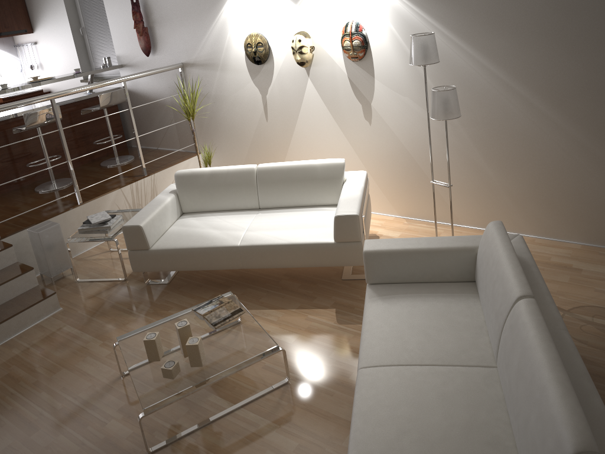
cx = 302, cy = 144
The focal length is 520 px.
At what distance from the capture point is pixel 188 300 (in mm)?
3798

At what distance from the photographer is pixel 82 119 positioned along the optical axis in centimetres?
616

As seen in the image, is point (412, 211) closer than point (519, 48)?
No

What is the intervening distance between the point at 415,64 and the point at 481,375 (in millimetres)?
1992

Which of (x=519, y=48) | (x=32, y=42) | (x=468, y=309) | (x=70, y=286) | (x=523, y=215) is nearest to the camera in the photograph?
(x=468, y=309)

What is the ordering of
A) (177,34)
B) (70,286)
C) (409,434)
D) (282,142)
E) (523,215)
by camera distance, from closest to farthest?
(409,434), (523,215), (70,286), (282,142), (177,34)

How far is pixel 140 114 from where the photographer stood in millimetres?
6447

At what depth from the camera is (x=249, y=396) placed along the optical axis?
2785 millimetres

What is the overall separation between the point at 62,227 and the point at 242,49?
7.76 feet

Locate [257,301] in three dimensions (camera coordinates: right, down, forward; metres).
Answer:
(-0.32, 1.11, 3.66)

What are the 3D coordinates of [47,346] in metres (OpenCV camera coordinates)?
(-1.72, 1.36, 3.49)

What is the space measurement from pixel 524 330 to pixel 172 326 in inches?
79.0

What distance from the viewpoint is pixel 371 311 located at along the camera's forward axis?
272cm

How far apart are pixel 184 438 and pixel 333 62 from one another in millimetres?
3090

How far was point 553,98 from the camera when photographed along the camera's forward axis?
11.9 ft

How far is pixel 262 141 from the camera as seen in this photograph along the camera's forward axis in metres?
5.38

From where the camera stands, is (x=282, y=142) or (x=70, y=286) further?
(x=282, y=142)

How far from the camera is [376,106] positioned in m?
4.47

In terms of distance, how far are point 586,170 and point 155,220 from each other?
3.18 m

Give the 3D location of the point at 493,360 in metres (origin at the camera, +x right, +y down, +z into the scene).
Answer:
(0.83, 0.94, 2.24)

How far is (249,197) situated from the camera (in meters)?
4.25

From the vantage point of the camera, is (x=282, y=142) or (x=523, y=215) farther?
(x=282, y=142)

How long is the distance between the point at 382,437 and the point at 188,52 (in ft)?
14.8
